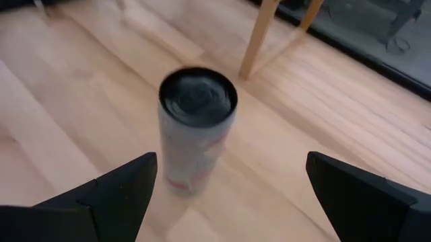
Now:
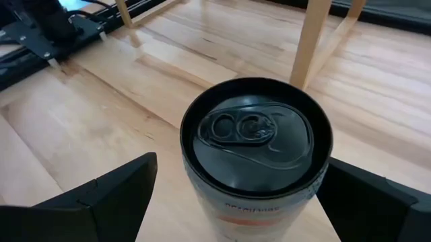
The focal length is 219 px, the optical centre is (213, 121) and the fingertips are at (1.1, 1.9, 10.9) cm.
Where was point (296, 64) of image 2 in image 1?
[246, 54]
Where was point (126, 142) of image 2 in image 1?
[105, 86]
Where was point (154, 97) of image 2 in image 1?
[133, 55]
